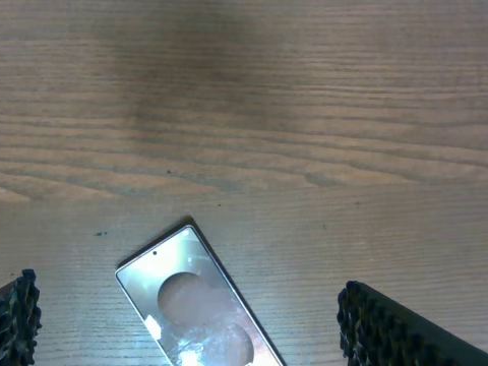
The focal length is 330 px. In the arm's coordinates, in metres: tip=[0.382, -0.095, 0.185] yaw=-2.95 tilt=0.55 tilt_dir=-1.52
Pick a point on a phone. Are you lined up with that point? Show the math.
Phone: at (201, 324)
Going straight down, the gripper lands at: (178, 243)
Gap right in the picture: about 0.020 m
Gap up in the picture: about -0.068 m
Picture right, in the arm's axes = (cos(yaw), sin(yaw)) = (cos(-2.95), sin(-2.95)) = (-0.982, -0.190)
Picture up, in the arm's axes = (-sin(yaw), cos(yaw)) = (0.190, -0.982)
Move = gap right * picture right + gap up * picture up = 0.020 * (-0.982, -0.190) + (-0.068) * (0.190, -0.982) = (-0.033, 0.063) m
Target = tip + move = (0.382, -0.095) + (-0.033, 0.063) = (0.349, -0.032) m
Distance to move = sqrt((-0.033)^2 + 0.063^2) = 0.071 m
Lined up (within 0.02 m)? 0.071 >= 0.02, so no
